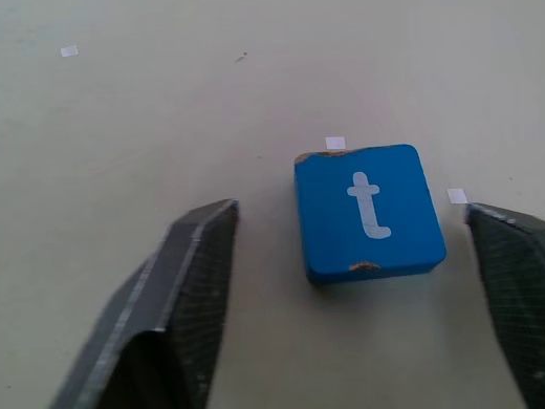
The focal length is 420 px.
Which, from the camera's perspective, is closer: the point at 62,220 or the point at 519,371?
the point at 519,371

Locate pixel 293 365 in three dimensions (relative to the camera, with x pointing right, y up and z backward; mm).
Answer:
(4, -32, -83)

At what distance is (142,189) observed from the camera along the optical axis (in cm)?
10.5

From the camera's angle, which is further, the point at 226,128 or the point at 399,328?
the point at 226,128

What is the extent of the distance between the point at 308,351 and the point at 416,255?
0.097 ft

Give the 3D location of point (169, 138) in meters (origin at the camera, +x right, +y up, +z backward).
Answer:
(-0.028, 0.018, -0.112)

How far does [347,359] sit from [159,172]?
0.208ft

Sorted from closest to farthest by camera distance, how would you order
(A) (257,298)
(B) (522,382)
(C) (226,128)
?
1. (B) (522,382)
2. (A) (257,298)
3. (C) (226,128)

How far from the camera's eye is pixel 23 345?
0.087 metres

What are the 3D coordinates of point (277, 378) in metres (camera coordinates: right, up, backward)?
(0.001, -0.034, -0.081)

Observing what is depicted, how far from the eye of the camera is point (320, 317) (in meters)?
0.089

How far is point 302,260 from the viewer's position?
0.096 m

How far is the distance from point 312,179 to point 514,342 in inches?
1.98

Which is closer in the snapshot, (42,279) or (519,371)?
(519,371)

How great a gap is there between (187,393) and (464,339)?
5.7 cm

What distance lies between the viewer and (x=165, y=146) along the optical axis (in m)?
0.111

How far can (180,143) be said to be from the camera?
11.1cm

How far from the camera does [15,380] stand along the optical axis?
0.274ft

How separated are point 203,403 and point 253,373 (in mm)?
14

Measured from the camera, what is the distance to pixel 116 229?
100mm

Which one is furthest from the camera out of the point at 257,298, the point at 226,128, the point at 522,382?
the point at 226,128

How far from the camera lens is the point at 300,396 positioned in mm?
80

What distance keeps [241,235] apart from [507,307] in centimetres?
5.8
